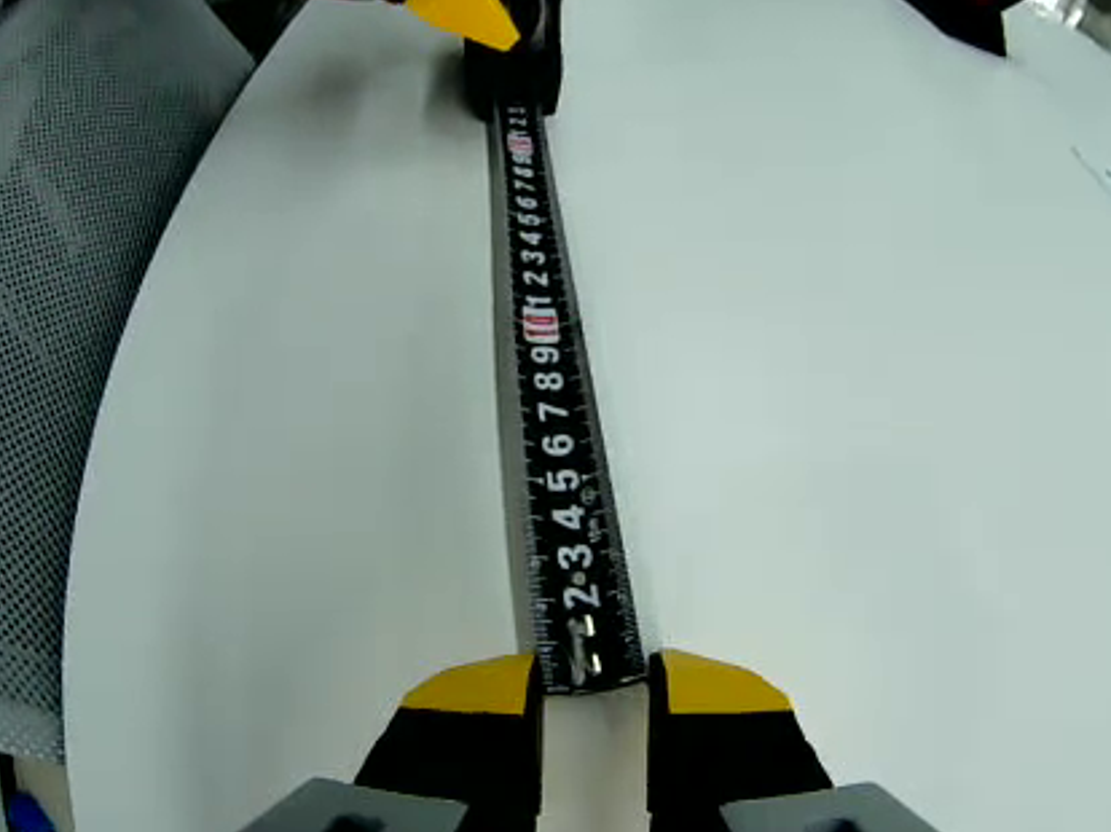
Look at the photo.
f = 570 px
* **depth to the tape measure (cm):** 14.5
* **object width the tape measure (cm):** 2.6
